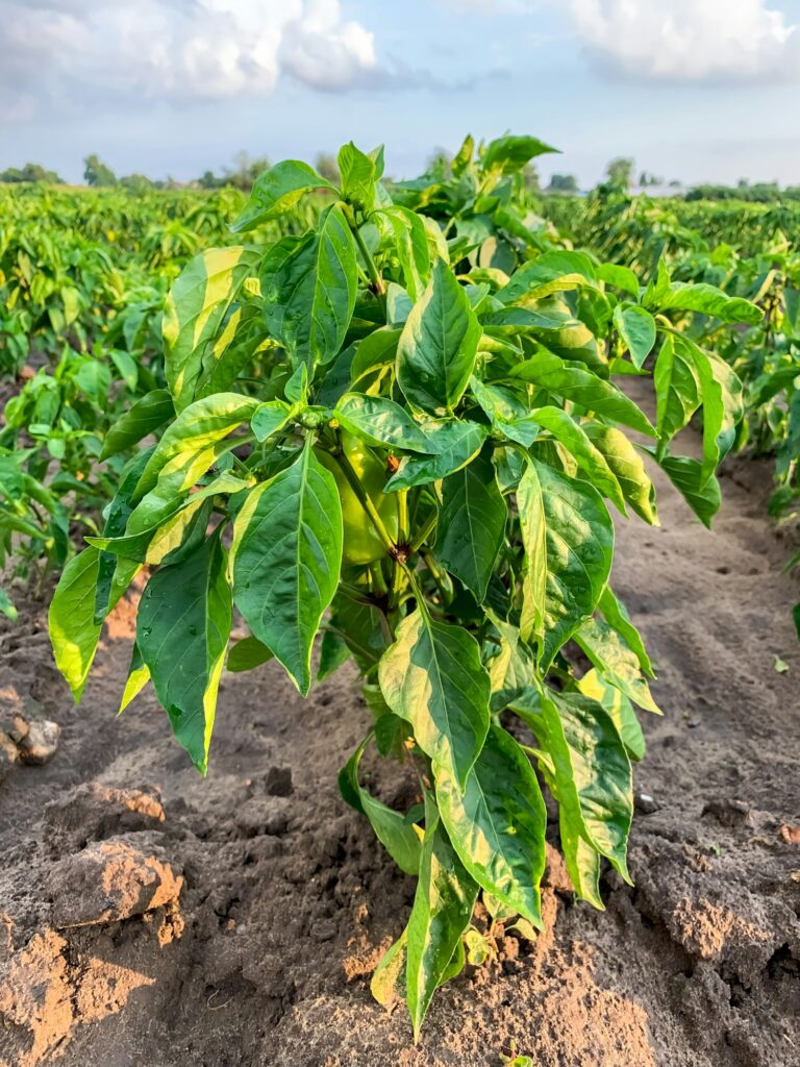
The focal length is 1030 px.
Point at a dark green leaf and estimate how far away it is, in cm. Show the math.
Position in the image: (288, 560)
Opposite edges: (301, 692), (307, 438)
Span in the image = √((307 - 301)² + (692 - 438)²) = 254 px
Real span ≈ 11.1 cm
Distance = focal length · real span / span in the image = 1030 · 11.1 / 254 = 45.0 cm
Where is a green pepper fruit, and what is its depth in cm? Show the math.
Position in the image: (353, 506)
Opposite edges: (351, 433), (372, 563)
Span in the image = √((372 - 351)² + (563 - 433)²) = 132 px
Real span ≈ 6.9 cm
Distance = focal length · real span / span in the image = 1030 · 6.9 / 132 = 53.8 cm
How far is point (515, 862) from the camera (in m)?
0.544
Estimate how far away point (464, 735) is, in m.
0.523
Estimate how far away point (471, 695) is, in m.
0.529
